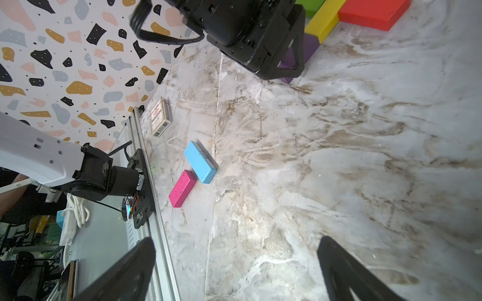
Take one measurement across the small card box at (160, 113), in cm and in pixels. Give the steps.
True size ~ 9.8 cm
Edge pixels: (160, 97), (160, 135)
Apparent size = 135 - 97 = 38 px
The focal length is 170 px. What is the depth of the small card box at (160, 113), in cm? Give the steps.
Distance = focal length * true size / apparent size = 170 * 9.8 / 38 = 43.8 cm
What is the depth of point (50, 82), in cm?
47.3
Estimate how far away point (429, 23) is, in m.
0.162
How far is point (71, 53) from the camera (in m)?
0.460
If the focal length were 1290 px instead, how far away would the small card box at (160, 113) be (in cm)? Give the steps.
Distance = focal length * true size / apparent size = 1290 * 9.8 / 38 = 332.7 cm
